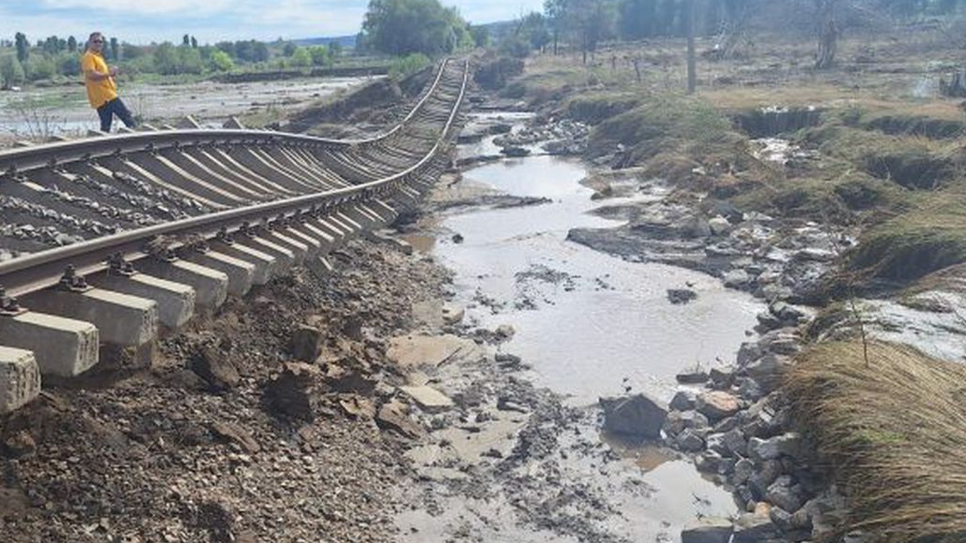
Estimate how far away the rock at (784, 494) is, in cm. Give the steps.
Edge pixels: (772, 482), (800, 507)
True size ≈ 24.2 cm
Apparent size = √((800 - 772)² + (507 - 482)²) = 38 px
Focal length ≈ 940 px
Distance from the camera = focal length × true size / apparent size = 940 × 24.2 / 38 = 598.6 cm
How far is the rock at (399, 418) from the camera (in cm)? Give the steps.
Edge pixels: (374, 415), (424, 433)
True size ≈ 40.7 cm
Apparent size = √((424 - 374)² + (433 - 415)²) = 53 px
Distance from the camera = focal length × true size / apparent size = 940 × 40.7 / 53 = 721.8 cm
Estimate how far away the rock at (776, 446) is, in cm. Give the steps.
Edge pixels: (748, 451), (799, 443)
True size ≈ 35.8 cm
Apparent size = √((799 - 748)² + (451 - 443)²) = 52 px
Distance from the camera = focal length × true size / apparent size = 940 × 35.8 / 52 = 647.2 cm
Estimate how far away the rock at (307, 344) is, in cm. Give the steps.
Edge pixels: (307, 325), (307, 363)
True size ≈ 29.4 cm
Apparent size = 363 - 325 = 38 px
Distance from the camera = focal length × true size / apparent size = 940 × 29.4 / 38 = 727.3 cm
